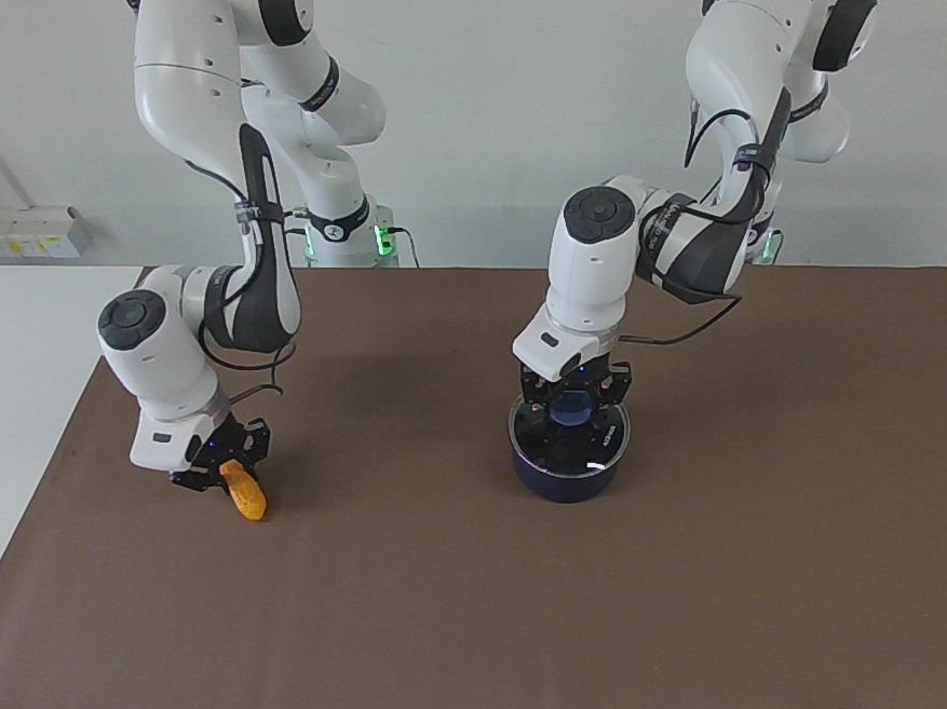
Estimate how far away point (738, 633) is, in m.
0.86
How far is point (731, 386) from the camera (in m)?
1.09
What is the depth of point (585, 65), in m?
1.58
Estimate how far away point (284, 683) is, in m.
0.81
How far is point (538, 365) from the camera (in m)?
0.72
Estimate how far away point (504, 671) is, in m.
0.82
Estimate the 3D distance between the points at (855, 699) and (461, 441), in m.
0.62
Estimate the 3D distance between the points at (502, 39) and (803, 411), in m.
1.09
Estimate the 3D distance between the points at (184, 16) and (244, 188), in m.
0.19
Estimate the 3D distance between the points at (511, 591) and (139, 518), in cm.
53.7
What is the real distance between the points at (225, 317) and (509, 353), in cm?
50.2
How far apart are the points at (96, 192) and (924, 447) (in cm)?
207.7
